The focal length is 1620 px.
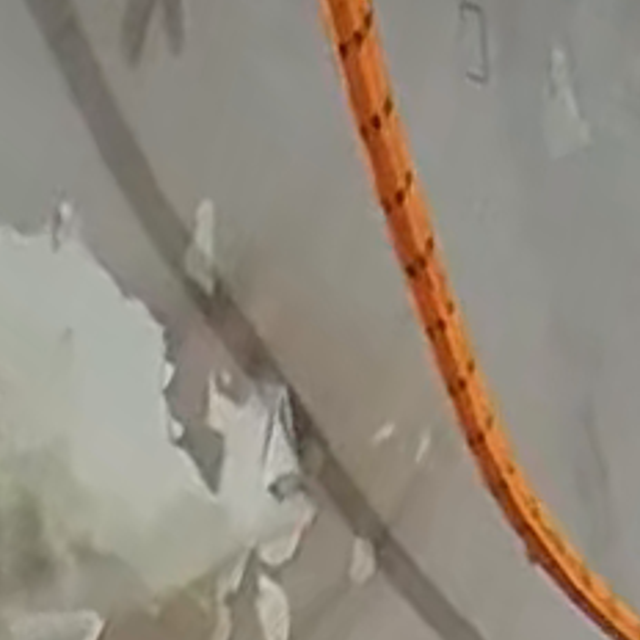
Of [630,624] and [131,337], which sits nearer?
[131,337]

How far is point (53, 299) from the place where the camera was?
51.0 cm

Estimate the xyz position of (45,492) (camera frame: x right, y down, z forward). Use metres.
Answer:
(-0.086, 0.054, 0.513)

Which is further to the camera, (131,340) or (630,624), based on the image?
(630,624)

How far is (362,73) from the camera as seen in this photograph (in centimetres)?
49.6

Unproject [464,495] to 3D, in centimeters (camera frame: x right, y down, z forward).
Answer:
(6.5, 7.8, 71.9)

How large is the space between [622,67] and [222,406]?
325mm

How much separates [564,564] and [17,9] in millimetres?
322

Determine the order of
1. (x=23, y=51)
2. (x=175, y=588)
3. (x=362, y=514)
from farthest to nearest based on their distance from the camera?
(x=362, y=514)
(x=175, y=588)
(x=23, y=51)

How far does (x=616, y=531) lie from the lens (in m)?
0.944

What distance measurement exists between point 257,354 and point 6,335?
0.381 ft

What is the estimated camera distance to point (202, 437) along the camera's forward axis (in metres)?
0.571

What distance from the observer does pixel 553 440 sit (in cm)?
82.2

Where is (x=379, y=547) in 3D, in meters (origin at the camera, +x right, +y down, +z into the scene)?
(0.024, 0.092, 0.653)

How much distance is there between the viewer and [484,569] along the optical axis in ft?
2.598

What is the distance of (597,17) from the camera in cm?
77.2

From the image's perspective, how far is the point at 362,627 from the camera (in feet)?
2.161

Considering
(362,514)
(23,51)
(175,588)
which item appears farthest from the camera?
(362,514)

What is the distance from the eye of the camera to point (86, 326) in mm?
524

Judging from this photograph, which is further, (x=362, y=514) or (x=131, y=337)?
(x=362, y=514)

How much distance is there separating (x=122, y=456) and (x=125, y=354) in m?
0.034

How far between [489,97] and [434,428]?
14.5 centimetres

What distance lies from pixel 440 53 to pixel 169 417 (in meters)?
0.218
